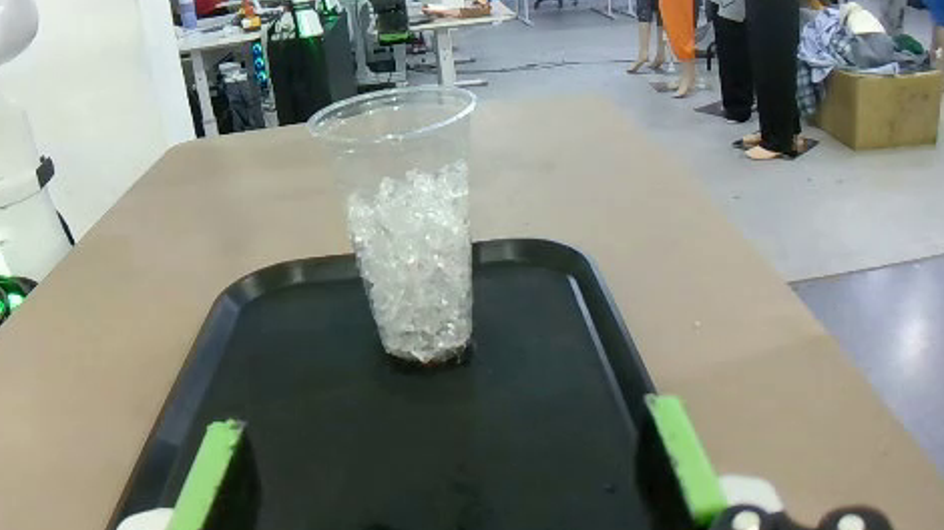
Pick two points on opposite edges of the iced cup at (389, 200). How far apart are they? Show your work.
Actual size ≈ 14.5 cm
Endpoints: (387, 349), (392, 90)
Size in the image = √((392 - 387)² + (349 - 90)²) = 259 px
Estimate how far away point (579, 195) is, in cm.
59.9
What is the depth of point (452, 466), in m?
0.322
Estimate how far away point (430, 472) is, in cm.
32.1
